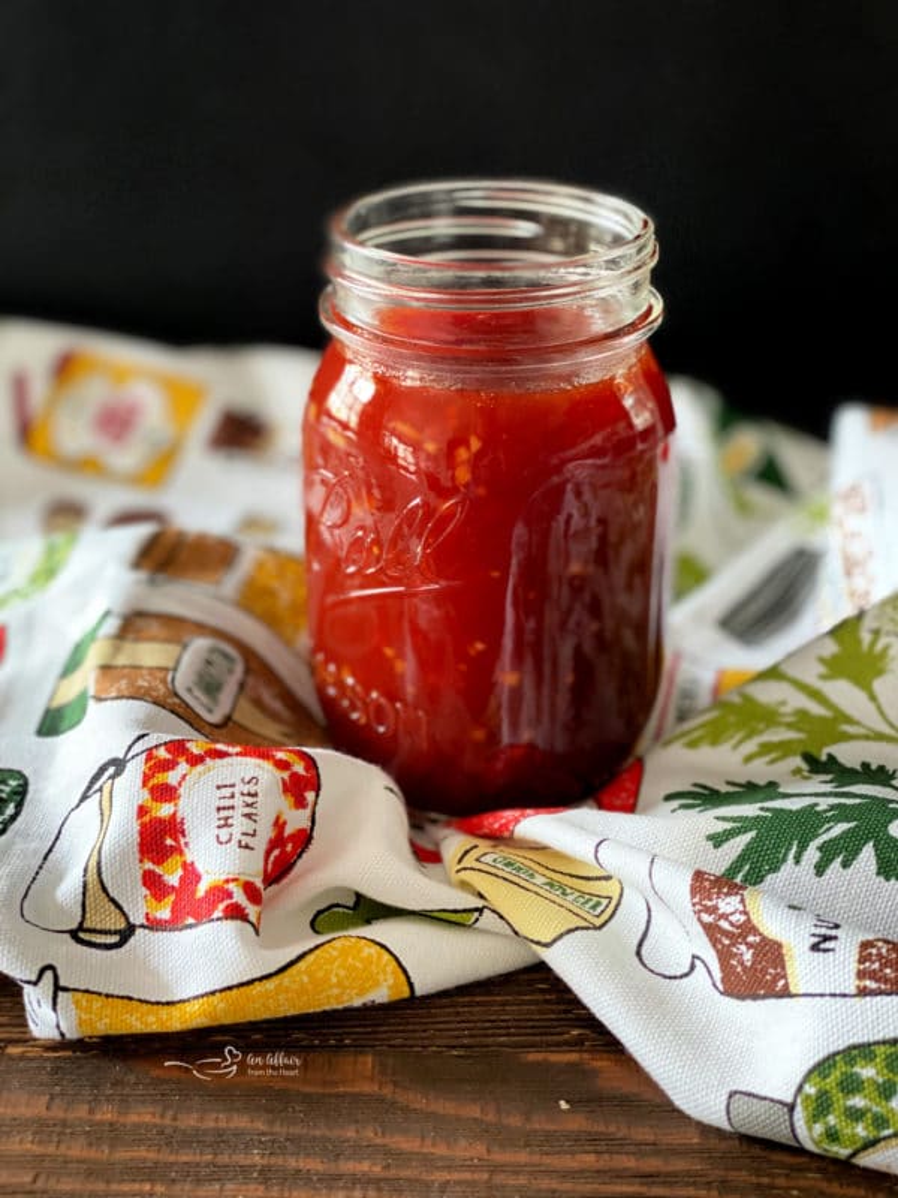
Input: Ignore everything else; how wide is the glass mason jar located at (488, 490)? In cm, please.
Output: 7
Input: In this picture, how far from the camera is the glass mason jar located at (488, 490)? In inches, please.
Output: 16
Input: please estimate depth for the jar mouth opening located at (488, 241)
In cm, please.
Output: 48
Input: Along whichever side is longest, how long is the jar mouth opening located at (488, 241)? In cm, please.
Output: 7
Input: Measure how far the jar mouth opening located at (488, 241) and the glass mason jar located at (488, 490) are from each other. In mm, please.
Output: 90
